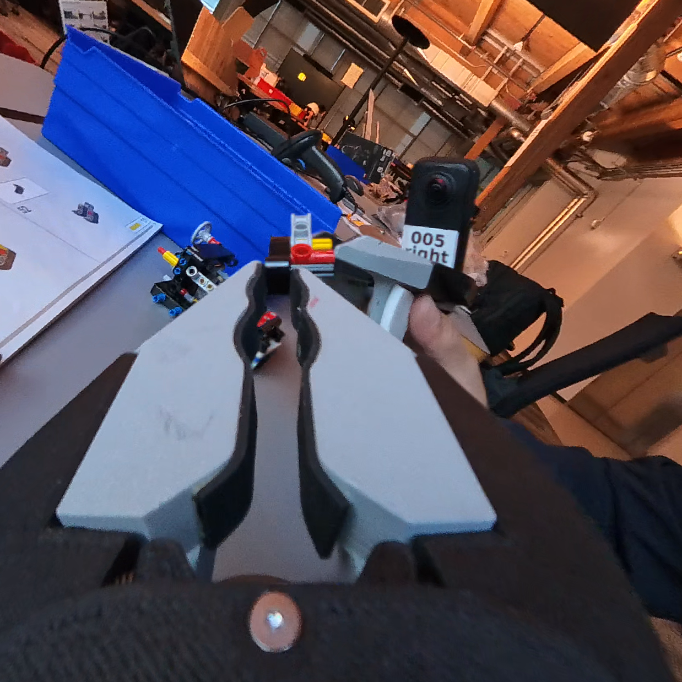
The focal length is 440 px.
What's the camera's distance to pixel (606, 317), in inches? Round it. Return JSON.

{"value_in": 215}

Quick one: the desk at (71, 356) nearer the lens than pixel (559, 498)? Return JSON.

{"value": false}

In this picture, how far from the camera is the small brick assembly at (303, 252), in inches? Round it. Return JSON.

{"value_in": 6}

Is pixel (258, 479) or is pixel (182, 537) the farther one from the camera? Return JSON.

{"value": "pixel (258, 479)"}

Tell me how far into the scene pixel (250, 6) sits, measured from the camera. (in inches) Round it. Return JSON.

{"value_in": 111}

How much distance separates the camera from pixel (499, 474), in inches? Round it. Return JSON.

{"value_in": 3}

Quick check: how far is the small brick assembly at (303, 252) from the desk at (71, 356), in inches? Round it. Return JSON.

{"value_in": 6}

